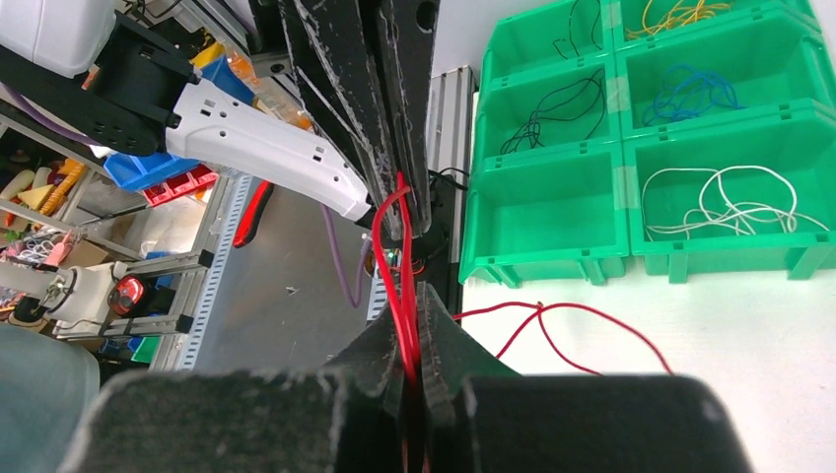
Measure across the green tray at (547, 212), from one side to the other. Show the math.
Real size ~ 13.6 cm
Opposite edges: (537, 149), (545, 278)
Size in pixels = sqrt((545 - 537)**2 + (278 - 149)**2) = 129 px
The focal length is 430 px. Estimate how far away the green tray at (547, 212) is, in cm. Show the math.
Distance from the camera = focal length * real size / size in pixels = 430 * 13.6 / 129 = 45.3 cm
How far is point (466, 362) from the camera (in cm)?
8.0
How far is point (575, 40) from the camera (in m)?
0.559
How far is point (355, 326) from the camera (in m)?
0.568
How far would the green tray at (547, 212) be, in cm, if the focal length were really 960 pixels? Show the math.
Distance from the camera = focal length * real size / size in pixels = 960 * 13.6 / 129 = 101.2 cm
